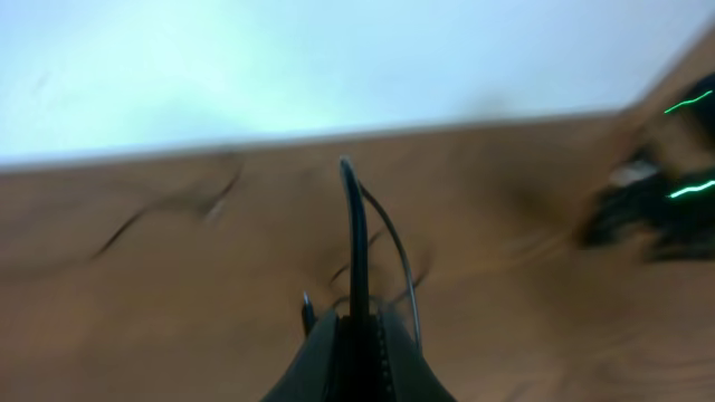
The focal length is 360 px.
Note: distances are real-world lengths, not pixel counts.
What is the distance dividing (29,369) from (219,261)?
26.7 centimetres

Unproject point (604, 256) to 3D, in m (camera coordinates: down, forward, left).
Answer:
(0.106, 0.694, -0.472)

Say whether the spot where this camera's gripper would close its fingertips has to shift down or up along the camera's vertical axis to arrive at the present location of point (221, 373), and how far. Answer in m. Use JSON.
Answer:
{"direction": "down", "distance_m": 0.206}

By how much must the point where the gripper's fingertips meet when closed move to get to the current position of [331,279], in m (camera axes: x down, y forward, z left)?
(0.095, 0.501, 0.047)

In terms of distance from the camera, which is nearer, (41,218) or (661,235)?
(661,235)

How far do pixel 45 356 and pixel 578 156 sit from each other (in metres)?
1.04

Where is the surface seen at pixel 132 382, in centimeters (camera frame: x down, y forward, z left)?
(24.3, 48.1, 30.6)

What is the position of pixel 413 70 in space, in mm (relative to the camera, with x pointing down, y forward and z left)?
(-239, 662, -97)

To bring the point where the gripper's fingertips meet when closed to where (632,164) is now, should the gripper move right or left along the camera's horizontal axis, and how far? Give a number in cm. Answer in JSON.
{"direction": "right", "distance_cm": 33.1}

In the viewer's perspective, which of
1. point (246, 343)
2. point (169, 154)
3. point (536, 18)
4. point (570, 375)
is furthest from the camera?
point (169, 154)

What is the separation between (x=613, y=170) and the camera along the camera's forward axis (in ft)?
2.70

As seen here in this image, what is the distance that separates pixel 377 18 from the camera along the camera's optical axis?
0.56 metres

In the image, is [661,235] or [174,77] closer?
[661,235]

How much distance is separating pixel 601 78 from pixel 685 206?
1.831 feet

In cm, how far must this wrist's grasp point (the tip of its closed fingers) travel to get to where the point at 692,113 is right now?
43.9

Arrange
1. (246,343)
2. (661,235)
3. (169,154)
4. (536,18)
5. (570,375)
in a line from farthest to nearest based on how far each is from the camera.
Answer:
(169,154), (536,18), (570,375), (246,343), (661,235)

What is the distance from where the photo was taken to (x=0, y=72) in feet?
1.67

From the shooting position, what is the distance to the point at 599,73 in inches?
30.86

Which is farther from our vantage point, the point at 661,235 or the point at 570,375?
the point at 570,375

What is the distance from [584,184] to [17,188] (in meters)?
1.09

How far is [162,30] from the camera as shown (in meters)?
0.51

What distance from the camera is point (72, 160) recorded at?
2.147 ft

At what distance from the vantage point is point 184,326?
0.53 m

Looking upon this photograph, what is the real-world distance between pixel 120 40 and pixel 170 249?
1.041 ft

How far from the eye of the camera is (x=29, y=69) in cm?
51.3

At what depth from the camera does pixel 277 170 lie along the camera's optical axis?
70.1cm

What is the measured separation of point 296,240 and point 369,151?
0.821 ft
